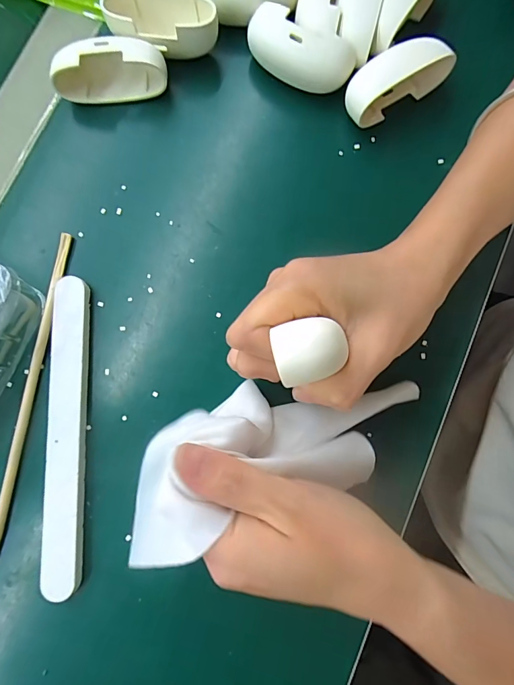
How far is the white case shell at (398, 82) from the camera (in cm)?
23.6
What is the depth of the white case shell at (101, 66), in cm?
23.9
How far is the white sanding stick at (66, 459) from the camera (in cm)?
21.5
